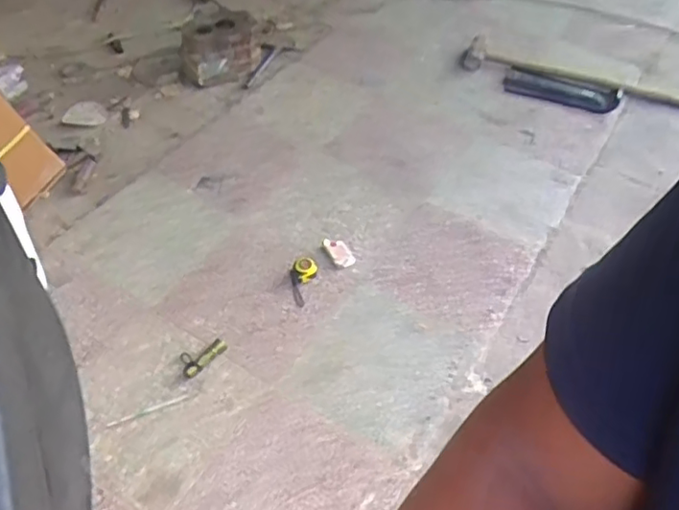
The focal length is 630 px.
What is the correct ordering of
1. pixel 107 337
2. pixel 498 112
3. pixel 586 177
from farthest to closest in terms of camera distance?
1. pixel 498 112
2. pixel 586 177
3. pixel 107 337

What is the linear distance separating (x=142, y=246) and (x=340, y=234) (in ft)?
1.893

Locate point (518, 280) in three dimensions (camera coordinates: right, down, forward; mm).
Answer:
(490, 70, 1716)

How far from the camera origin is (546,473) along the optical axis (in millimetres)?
304

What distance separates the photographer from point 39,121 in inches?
85.89

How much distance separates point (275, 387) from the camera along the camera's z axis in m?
1.518

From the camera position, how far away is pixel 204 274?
1733 mm

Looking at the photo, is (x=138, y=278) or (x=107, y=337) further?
(x=138, y=278)

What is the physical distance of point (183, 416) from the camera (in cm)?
146.5

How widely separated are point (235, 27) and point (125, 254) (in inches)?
39.67

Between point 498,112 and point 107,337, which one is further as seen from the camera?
point 498,112

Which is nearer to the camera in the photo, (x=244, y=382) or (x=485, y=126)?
(x=244, y=382)

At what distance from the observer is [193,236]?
5.934 feet

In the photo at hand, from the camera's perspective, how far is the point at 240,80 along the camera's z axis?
241.4 cm

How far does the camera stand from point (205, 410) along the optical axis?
1.466 metres

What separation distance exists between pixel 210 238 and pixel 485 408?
60.27 inches

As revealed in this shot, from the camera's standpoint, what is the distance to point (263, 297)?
1.683m

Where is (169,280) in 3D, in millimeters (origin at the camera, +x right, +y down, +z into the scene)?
(-474, 71, 1741)

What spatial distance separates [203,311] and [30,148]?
720 millimetres

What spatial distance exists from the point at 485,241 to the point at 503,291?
174 mm

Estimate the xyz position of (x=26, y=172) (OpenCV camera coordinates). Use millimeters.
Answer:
(-922, -244, 1844)

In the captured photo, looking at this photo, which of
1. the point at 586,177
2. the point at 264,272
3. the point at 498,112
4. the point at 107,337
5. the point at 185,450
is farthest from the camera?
the point at 498,112

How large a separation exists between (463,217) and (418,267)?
253 mm
